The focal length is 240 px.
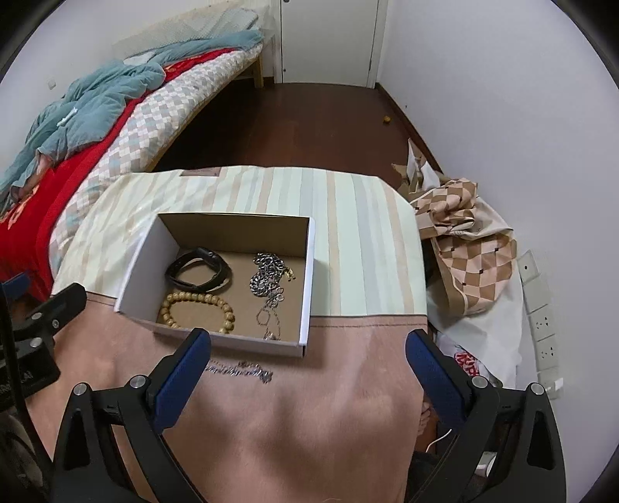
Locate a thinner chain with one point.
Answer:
[268,323]

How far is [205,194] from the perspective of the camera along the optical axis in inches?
12.98

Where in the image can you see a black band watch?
[201,271]

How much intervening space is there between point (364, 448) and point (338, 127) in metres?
1.487

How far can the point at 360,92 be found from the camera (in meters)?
1.659

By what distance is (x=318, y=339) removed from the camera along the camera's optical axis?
0.235m

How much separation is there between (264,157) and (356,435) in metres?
1.170

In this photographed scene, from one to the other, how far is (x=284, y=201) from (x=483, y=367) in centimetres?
58.8

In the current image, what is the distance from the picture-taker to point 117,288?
9.77 inches

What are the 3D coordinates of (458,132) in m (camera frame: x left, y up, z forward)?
(-0.667, 0.576, 0.788)

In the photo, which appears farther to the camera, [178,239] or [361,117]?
[361,117]

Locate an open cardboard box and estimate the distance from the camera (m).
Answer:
(139, 266), 0.200 m

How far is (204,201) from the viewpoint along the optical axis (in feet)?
1.059

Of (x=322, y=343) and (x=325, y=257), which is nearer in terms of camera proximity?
(x=322, y=343)

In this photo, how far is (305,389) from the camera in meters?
0.209

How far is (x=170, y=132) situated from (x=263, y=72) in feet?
5.714

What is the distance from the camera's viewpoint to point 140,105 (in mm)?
501

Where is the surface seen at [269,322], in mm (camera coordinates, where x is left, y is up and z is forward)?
(40, -62, 242)

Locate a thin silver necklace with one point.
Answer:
(240, 369)

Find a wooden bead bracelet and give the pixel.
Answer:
[197,309]

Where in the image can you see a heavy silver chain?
[268,274]

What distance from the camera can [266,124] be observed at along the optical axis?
1.278 metres
